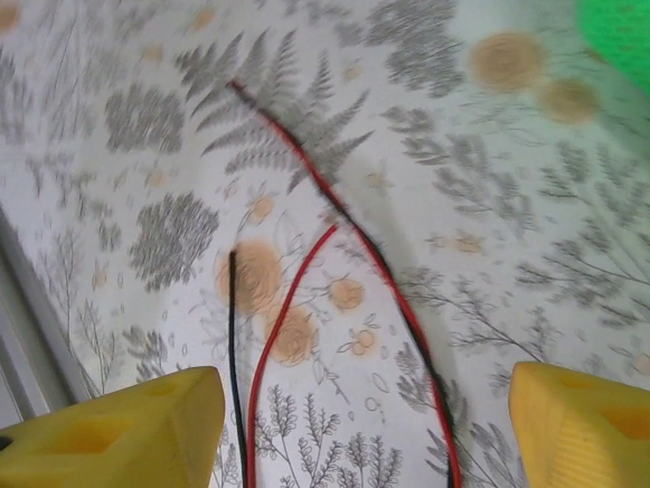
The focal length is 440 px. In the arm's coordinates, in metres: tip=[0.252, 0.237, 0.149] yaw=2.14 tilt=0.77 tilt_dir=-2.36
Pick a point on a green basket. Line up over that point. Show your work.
Green basket: pixel (647, 1)
Spot straight below the gripper: (416, 369)
Error right in the image ≈ 0.093 m
Error up in the image ≈ 0.122 m
Image right, in the arm's axes = (cos(yaw), sin(yaw)) = (cos(2.14), sin(2.14)) = (-0.539, 0.842)
Image up, in the arm's axes = (-sin(yaw), cos(yaw)) = (-0.842, -0.539)
Move = error right × image right + error up × image up = 0.093 × (-0.539, 0.842) + 0.122 × (-0.842, -0.539) = (-0.153, 0.013) m
Goal = tip + move = (0.252, 0.237) + (-0.153, 0.013) = (0.099, 0.250) m
Distance to move = √((-0.153)² + 0.013²) = 0.154 m
Lined up before the move (within 0.02 m)? 0.154 ≥ 0.02, so no
